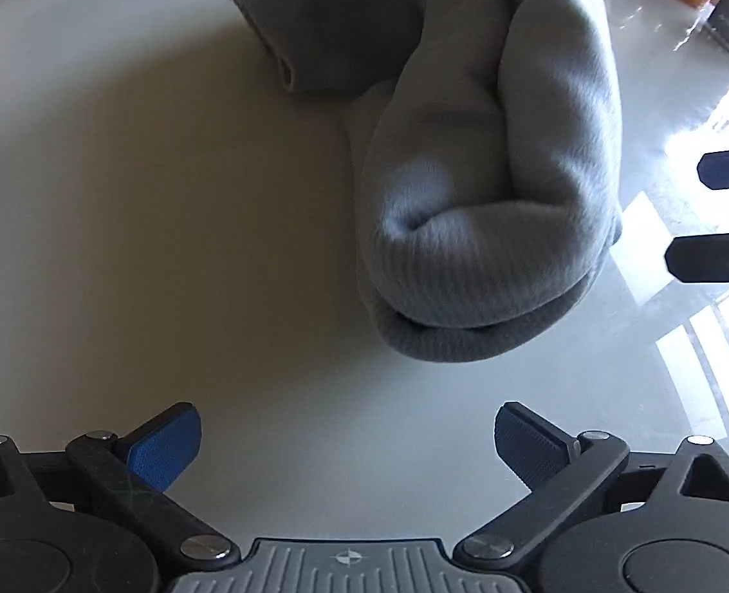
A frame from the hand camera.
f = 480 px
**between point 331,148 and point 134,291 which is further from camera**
Point 331,148.

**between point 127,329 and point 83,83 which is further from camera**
Point 83,83.

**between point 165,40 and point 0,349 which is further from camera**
Point 165,40.

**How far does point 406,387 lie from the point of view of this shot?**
Looks like 17.1 centimetres.

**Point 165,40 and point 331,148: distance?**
I get 14.4 centimetres.

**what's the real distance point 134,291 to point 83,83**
Close to 15.2 centimetres.

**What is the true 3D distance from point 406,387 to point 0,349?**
The distance is about 16.5 centimetres.

